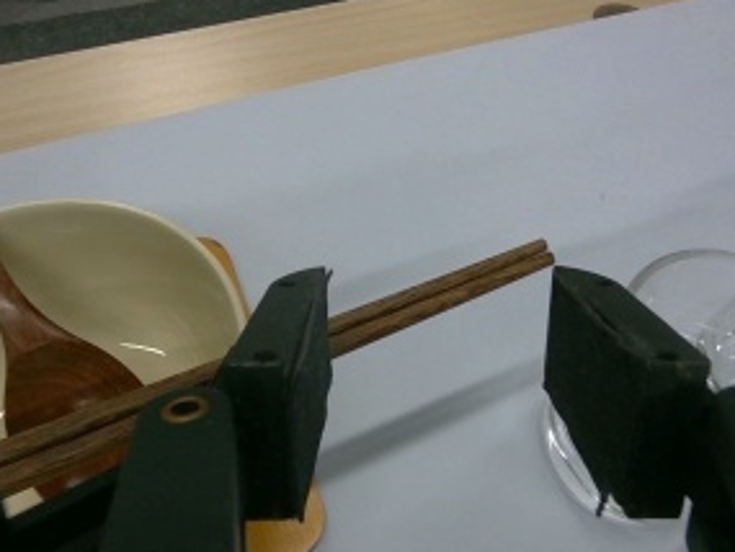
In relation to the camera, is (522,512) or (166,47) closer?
(522,512)

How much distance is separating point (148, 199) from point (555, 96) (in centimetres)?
23.5

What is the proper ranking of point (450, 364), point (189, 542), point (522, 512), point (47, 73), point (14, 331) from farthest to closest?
1. point (47, 73)
2. point (450, 364)
3. point (522, 512)
4. point (14, 331)
5. point (189, 542)

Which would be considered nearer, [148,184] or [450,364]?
[450,364]

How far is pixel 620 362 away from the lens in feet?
0.240

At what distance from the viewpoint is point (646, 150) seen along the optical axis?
307 mm

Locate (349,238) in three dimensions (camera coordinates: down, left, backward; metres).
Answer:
(-0.018, 0.008, -0.267)

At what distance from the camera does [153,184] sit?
0.280 meters

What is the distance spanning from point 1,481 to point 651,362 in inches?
5.60

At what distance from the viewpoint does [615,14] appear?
408 mm

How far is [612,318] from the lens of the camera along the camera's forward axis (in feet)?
0.260

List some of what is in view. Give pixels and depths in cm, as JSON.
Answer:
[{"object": "bowl", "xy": [107, 272], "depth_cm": 20.3}]

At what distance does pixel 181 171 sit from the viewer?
28.4cm

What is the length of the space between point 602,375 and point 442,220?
201 mm

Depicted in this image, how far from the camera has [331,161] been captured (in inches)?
11.50

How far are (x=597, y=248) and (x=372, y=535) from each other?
0.553 ft

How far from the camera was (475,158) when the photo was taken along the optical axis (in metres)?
0.298

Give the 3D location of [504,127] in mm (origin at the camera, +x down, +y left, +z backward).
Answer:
(-83, -77, -311)
